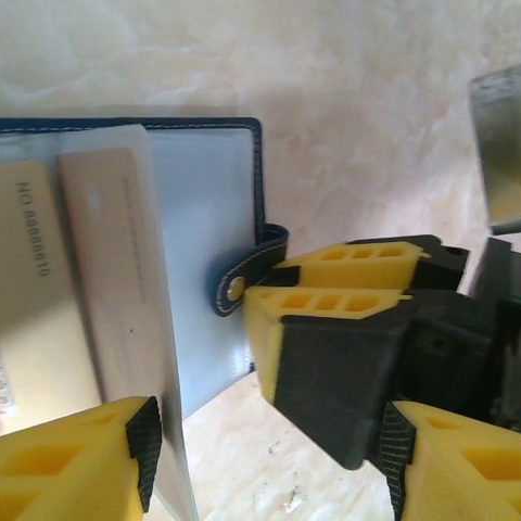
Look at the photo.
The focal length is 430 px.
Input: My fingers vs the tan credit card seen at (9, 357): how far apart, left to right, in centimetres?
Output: left: 6.9 cm
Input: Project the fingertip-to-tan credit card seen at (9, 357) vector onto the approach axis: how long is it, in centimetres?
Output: 1.9 cm
